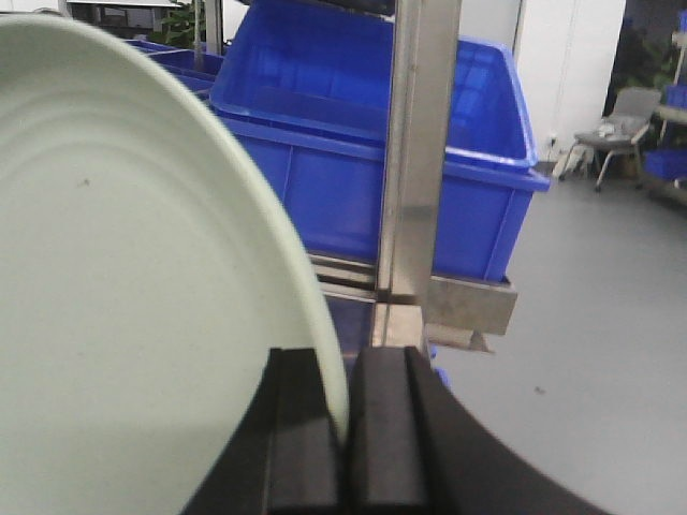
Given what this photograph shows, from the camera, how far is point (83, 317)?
162 millimetres

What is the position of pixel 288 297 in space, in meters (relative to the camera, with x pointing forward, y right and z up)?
(0.121, -0.013, -0.013)

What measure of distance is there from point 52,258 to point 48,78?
5.3 cm

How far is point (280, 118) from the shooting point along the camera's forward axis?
65.3 centimetres

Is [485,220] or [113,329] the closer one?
[113,329]

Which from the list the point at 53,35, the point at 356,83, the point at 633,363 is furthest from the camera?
the point at 633,363

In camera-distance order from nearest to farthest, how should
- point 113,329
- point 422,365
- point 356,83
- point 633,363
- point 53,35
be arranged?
point 422,365 → point 53,35 → point 113,329 → point 356,83 → point 633,363

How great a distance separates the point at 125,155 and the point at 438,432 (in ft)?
0.368

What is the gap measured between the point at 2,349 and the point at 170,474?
0.228 feet

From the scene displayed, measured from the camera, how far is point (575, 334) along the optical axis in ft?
6.434

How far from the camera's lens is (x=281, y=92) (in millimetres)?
914

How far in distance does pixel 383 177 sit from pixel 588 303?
1884mm

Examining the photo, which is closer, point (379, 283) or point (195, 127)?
point (195, 127)

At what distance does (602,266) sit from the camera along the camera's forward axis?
2570 millimetres

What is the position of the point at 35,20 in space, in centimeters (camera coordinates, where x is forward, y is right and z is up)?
(13.1, -7.6, 5.4)

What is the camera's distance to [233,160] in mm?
117

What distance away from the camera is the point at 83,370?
0.163 meters

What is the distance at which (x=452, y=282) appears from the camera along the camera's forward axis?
0.681 meters

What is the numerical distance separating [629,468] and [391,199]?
1.155m

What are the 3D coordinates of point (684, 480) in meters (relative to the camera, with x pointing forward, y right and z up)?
(1.289, 0.823, -0.586)

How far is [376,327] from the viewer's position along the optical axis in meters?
0.578

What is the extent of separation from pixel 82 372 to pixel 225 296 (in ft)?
0.195

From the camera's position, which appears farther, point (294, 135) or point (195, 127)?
point (294, 135)
